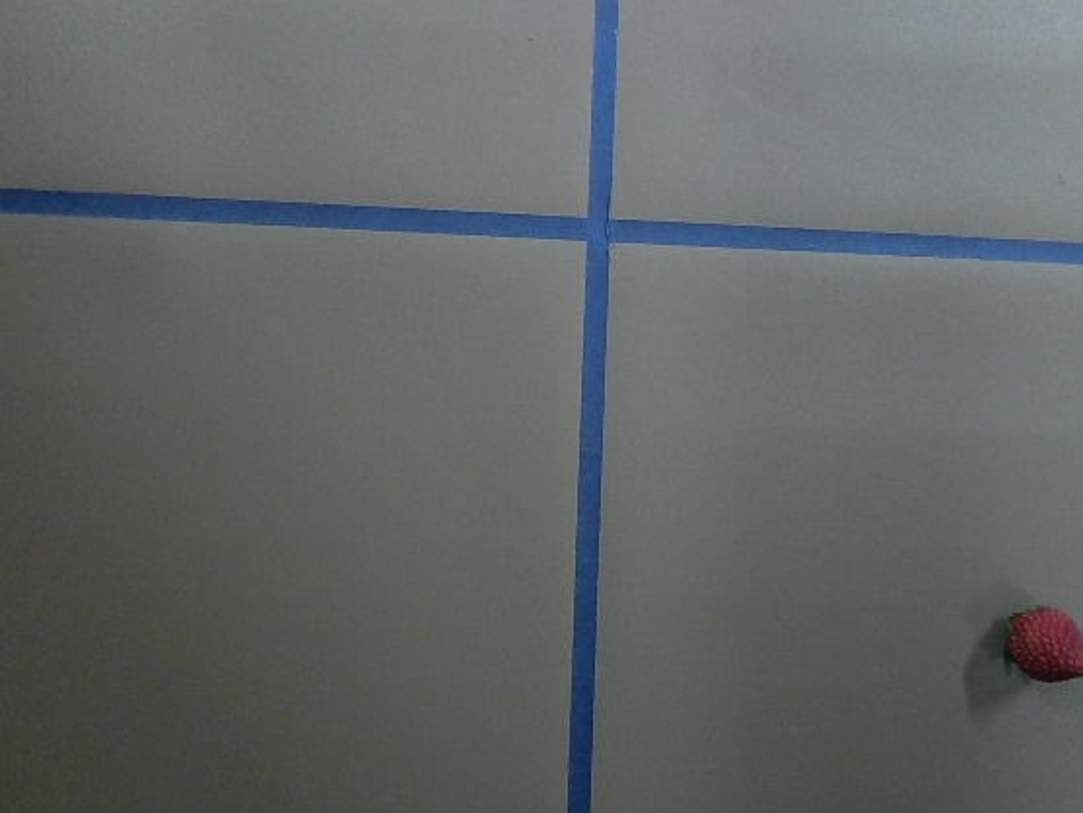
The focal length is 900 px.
How far should the jaws open to grab the strawberry at (1047, 648)?
About 3.0 cm

